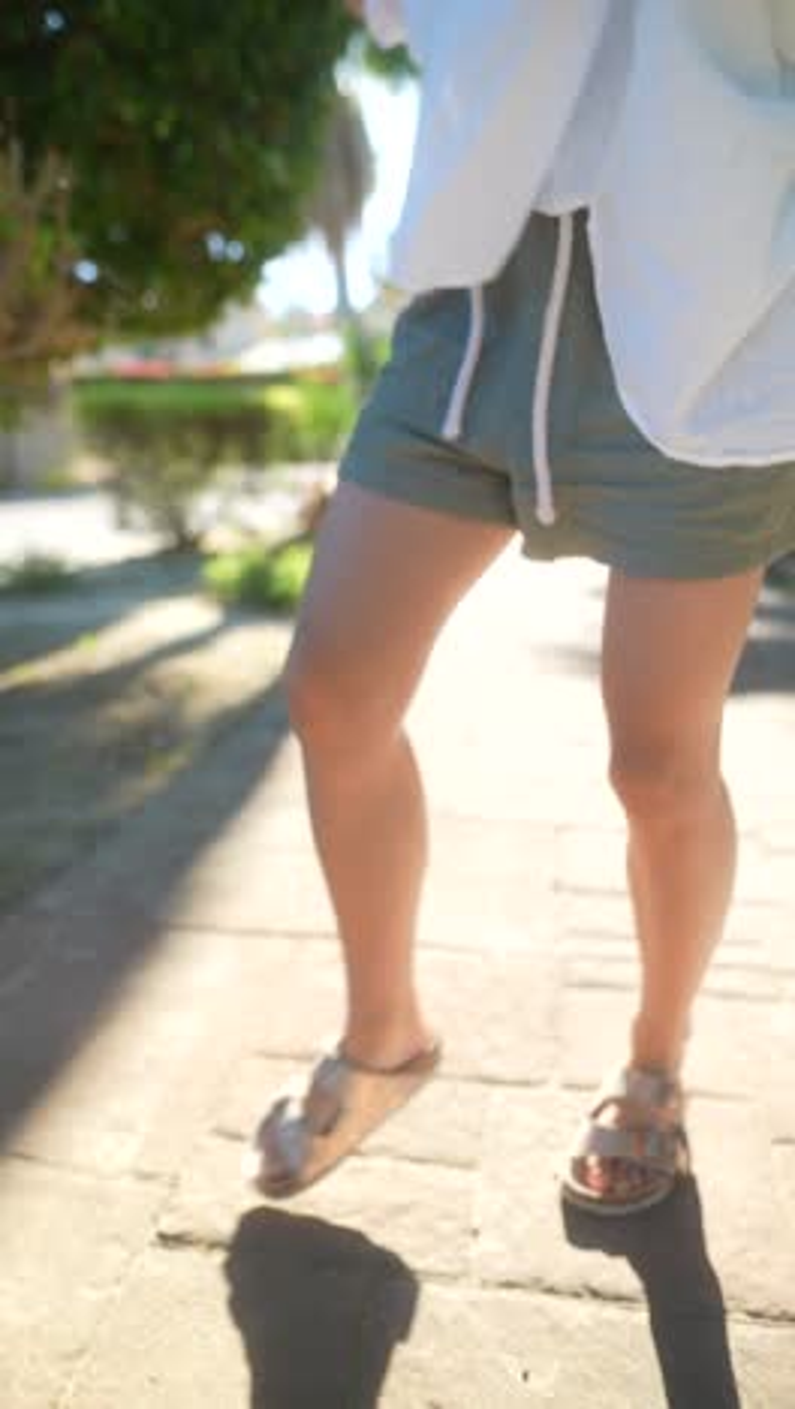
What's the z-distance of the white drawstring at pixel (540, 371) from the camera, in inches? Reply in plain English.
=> From the viewpoint of this photo, the white drawstring at pixel (540, 371) is 64.7 inches away.
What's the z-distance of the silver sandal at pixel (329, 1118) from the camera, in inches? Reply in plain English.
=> From the viewpoint of this photo, the silver sandal at pixel (329, 1118) is 72.0 inches away.
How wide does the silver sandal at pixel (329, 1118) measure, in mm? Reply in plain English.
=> To fit around the silver sandal at pixel (329, 1118), the fingers should spread 76 millimetres.
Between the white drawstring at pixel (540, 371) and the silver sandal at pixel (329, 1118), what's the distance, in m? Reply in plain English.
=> The real-world distance between the white drawstring at pixel (540, 371) and the silver sandal at pixel (329, 1118) is approximately 0.725 metres.
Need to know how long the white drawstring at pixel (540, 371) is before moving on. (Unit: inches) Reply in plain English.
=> A ruler laid along the white drawstring at pixel (540, 371) would read about 10.4 inches.
